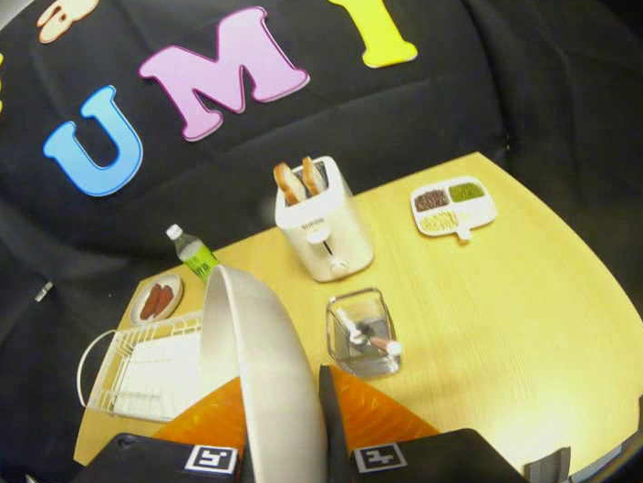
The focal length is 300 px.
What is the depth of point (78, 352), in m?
0.863
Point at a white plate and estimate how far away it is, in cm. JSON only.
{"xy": [167, 280], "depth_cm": 78.5}
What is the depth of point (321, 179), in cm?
51.3
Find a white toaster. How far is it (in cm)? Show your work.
Location: (325, 230)
Edge pixels: (287, 240), (354, 206)
Span in the image = √((354 - 287)² + (240 - 206)²) = 75 px
Real span ≈ 11.8 cm
Distance from the camera = focal length × real span / span in the image = 300 × 11.8 / 75 = 47.2 cm
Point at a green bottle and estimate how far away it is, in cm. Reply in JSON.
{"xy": [195, 255], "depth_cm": 57.1}
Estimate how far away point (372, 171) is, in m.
0.765
